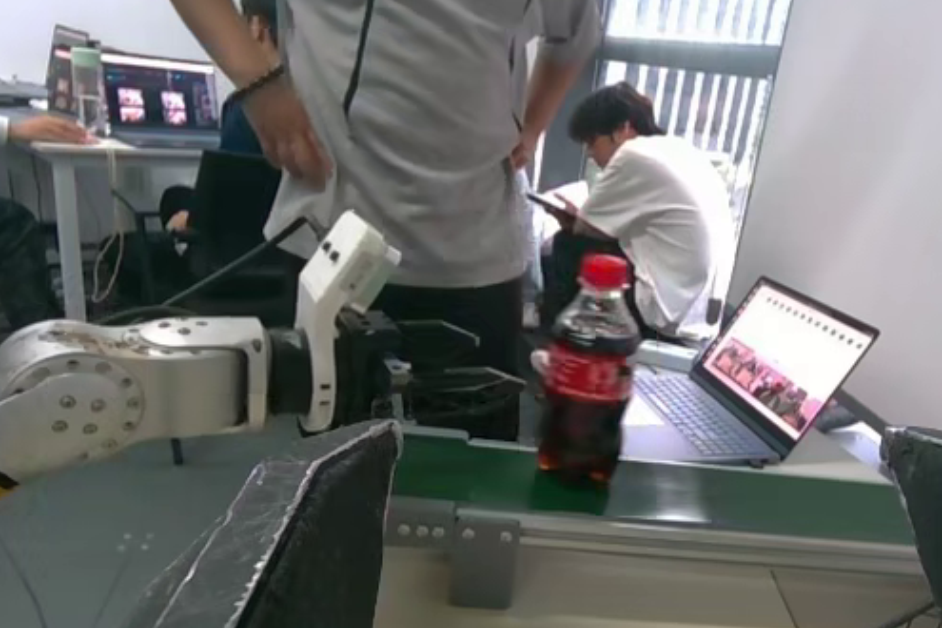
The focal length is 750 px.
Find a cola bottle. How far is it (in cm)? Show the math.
Position in the image: (588, 381)
Edges: (572, 480), (609, 255)
Size in the image = sqrt((609 - 572)**2 + (480 - 255)**2) = 228 px
True size ~ 16.2 cm
Distance from the camera = focal length * true size / size in the image = 750 * 16.2 / 228 = 53.3 cm
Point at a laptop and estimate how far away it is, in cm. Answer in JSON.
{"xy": [754, 392], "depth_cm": 125.2}
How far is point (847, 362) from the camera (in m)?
1.125
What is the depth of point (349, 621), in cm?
7.9
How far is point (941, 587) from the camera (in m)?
0.091
